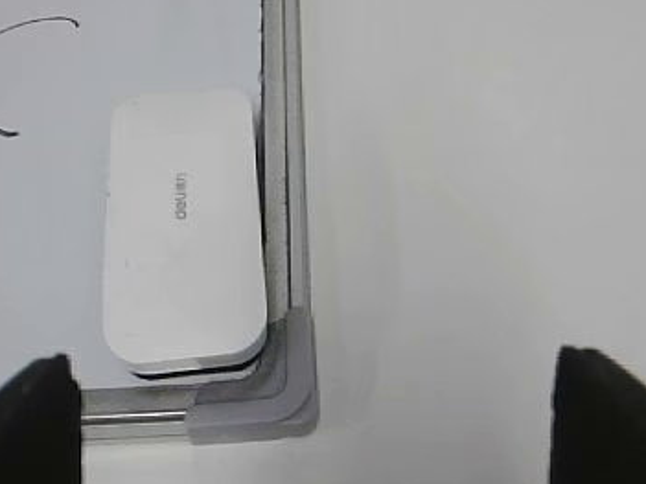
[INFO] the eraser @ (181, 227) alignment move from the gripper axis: left 4.8 cm and down 7.7 cm
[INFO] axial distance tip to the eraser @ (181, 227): 22.9 cm
